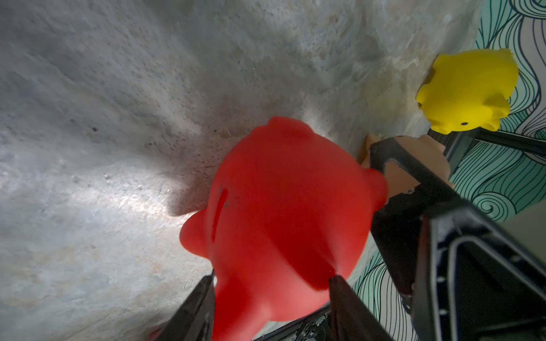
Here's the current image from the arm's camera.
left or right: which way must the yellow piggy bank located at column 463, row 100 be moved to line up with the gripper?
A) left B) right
A) left
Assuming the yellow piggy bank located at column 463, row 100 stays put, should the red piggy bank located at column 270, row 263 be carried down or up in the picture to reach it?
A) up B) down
A) up
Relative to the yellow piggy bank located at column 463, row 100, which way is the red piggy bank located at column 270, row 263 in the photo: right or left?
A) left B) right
A) left
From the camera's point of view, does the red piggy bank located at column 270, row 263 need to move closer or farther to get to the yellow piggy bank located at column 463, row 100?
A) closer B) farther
B) farther
